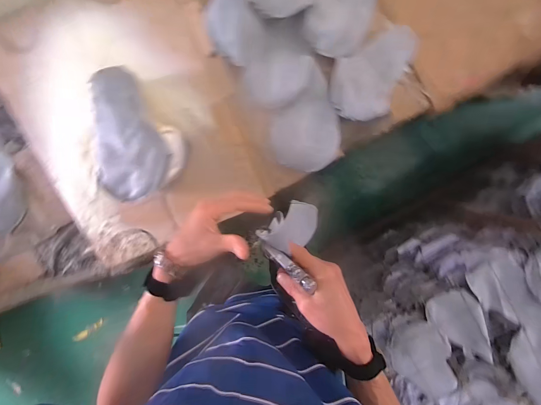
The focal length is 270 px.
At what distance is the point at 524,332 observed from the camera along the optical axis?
2.500 feet

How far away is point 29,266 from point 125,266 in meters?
0.25

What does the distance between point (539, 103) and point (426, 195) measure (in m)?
0.68

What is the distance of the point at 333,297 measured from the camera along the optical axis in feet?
1.14

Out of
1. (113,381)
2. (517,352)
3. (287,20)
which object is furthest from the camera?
(517,352)

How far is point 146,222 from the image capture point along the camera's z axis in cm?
71.8

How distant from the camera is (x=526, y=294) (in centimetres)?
74.7

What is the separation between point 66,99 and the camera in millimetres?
620

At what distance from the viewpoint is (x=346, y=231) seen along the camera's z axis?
136.3 cm

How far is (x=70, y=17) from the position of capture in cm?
57.1

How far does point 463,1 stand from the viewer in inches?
25.66

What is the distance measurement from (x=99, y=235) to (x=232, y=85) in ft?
1.71

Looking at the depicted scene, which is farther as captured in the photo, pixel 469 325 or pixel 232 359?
pixel 469 325

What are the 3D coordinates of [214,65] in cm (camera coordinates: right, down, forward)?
(-13.0, -31.5, 61.4)

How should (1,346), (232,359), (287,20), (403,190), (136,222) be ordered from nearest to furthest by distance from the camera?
(232,359) < (287,20) < (136,222) < (403,190) < (1,346)

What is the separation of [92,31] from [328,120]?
553mm

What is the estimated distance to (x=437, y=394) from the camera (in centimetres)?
80.6

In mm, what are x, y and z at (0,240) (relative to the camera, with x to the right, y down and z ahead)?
(-736, 103, 727)

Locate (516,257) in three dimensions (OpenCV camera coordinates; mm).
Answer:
(705, 157, 764)

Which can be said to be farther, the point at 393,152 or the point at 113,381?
the point at 393,152

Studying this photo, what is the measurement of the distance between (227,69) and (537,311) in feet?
3.50

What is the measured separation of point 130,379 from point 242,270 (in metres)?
0.37
